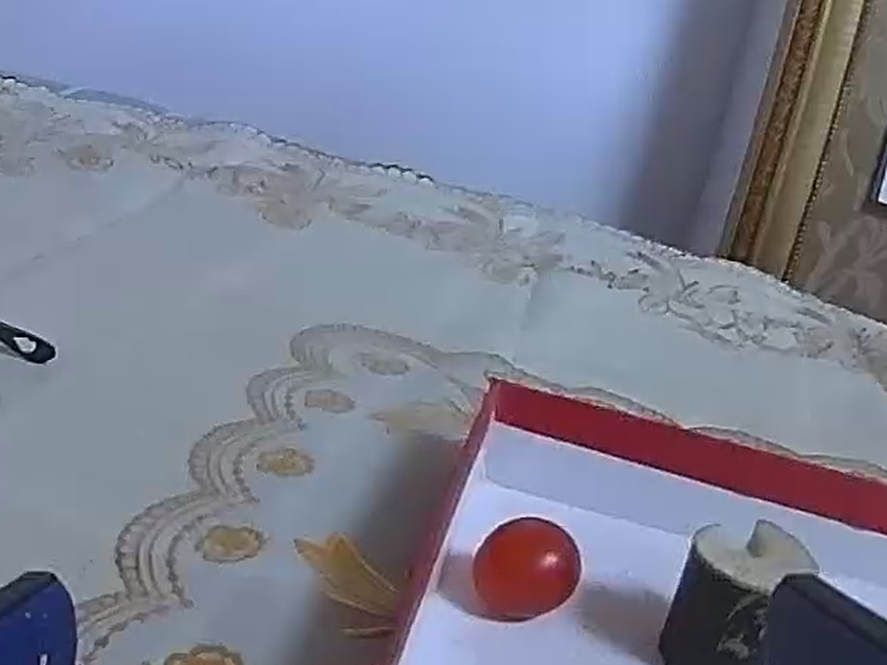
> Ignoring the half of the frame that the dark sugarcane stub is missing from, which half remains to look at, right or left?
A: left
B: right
B
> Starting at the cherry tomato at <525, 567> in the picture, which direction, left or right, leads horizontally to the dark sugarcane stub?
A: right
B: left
A
